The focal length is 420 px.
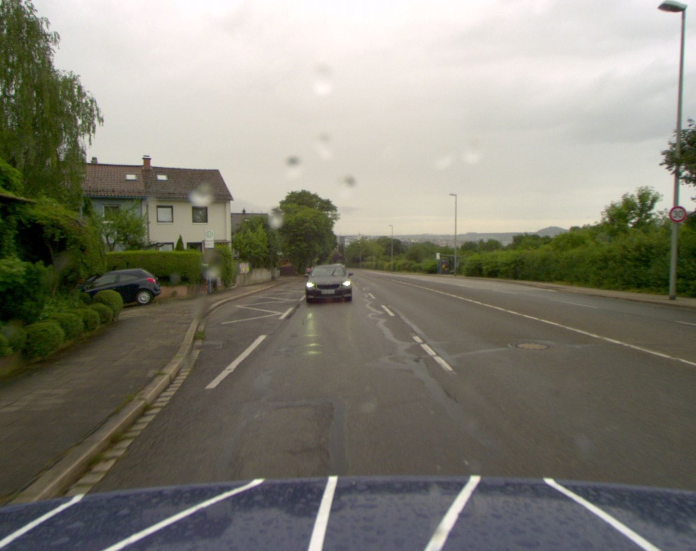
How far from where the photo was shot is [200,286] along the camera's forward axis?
2067 centimetres

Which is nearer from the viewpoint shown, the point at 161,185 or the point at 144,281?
the point at 144,281

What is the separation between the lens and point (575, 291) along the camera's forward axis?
23.0m

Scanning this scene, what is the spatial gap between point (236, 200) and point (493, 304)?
2282cm

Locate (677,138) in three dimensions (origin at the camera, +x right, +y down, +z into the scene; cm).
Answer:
(1250, -523, 1637)

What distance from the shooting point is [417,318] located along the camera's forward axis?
484 inches

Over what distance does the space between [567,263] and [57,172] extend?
3078 centimetres

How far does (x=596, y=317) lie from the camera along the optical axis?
1213cm

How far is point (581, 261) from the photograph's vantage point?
83.6ft

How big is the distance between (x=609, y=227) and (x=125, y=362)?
25.9m

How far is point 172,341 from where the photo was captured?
8916 millimetres

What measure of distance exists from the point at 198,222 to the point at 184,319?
21346 mm

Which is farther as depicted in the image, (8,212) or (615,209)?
(615,209)

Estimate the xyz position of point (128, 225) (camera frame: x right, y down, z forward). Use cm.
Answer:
(-1163, -265, 2172)

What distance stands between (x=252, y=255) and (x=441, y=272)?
36411 millimetres

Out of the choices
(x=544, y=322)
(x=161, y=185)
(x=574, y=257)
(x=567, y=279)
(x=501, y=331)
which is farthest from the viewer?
(x=161, y=185)

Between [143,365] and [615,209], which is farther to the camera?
[615,209]

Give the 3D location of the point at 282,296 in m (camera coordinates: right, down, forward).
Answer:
(-3.36, 1.05, 21.31)

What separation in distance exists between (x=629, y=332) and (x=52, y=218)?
12459 mm

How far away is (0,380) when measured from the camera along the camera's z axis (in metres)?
5.58

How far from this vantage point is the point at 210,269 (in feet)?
68.9

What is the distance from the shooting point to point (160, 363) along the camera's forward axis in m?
6.99

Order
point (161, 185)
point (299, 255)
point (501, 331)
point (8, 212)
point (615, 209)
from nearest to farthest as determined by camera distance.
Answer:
1. point (8, 212)
2. point (501, 331)
3. point (615, 209)
4. point (161, 185)
5. point (299, 255)
